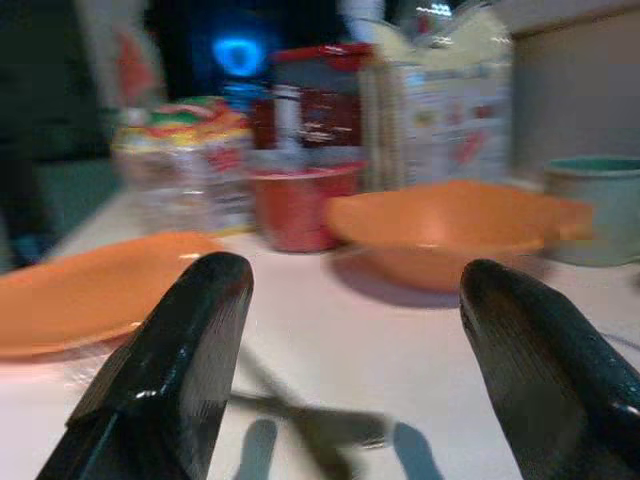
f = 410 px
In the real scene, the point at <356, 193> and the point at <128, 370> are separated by 37.1 cm, point to point.
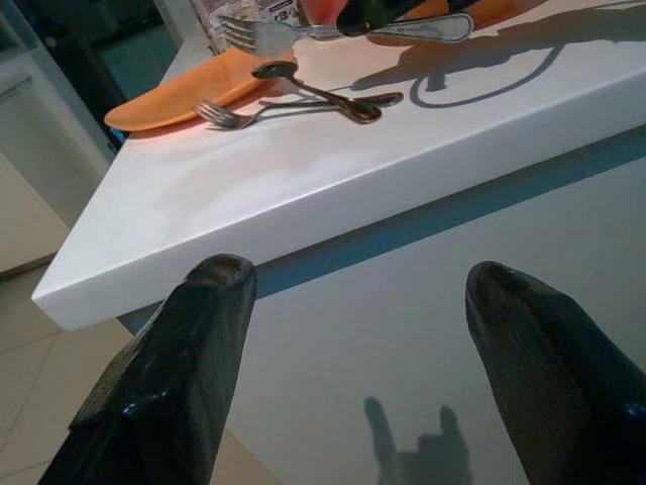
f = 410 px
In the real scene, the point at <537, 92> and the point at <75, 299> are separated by 29.9 cm, point to point.
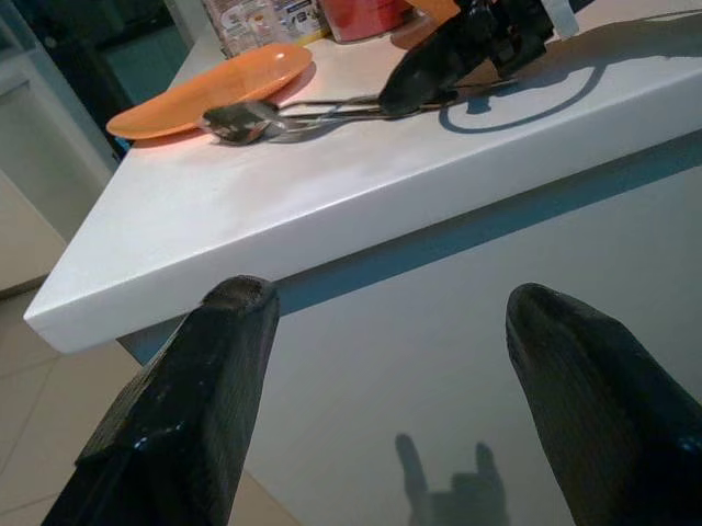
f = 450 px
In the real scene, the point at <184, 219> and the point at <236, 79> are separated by 31.8 cm, point to point.
